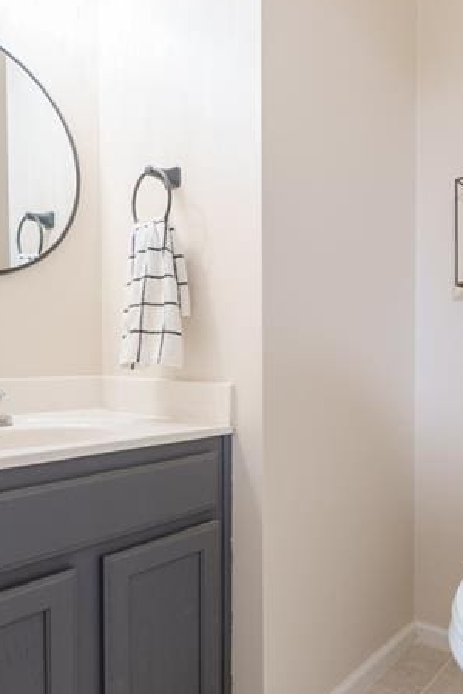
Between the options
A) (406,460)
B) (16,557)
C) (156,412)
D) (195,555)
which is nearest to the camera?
(16,557)

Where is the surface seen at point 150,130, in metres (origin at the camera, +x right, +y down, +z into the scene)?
(-0.22, -0.60, 1.59)

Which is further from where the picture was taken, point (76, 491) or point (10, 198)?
point (10, 198)

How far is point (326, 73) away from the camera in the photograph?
146cm

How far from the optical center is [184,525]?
4.03ft

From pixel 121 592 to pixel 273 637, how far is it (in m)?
0.42

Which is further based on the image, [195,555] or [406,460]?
[406,460]

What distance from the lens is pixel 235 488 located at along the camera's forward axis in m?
1.32

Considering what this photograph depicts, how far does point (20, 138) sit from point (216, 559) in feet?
4.06

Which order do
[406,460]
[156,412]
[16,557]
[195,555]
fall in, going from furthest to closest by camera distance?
[406,460], [156,412], [195,555], [16,557]

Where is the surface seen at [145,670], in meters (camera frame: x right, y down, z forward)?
(-0.17, 0.67, 1.13)

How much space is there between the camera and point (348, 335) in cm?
153

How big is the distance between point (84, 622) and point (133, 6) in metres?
1.61

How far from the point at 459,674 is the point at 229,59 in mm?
1873

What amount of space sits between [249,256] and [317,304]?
0.80 ft

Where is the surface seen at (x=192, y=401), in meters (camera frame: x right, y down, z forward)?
(-0.09, 0.14, 1.41)

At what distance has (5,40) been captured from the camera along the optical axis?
5.20 feet

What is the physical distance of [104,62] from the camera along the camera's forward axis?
178 centimetres

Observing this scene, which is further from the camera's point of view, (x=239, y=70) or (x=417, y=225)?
(x=417, y=225)

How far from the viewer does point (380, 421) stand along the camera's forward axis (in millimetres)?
1661

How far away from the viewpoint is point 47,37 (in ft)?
5.50

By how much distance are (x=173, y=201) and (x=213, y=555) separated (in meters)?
0.91

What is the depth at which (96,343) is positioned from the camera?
178 cm
